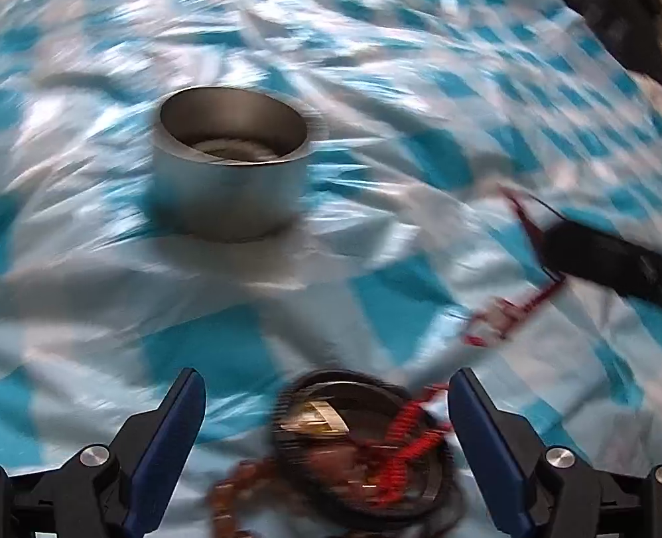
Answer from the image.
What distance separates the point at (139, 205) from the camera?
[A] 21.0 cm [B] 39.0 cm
A
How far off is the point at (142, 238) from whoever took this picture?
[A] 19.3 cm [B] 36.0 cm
A
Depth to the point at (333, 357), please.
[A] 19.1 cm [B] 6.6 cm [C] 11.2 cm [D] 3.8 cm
A
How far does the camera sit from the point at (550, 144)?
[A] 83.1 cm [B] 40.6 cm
B
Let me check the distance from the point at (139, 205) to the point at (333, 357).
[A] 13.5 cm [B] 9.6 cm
A
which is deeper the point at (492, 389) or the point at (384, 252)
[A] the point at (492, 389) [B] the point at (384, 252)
B
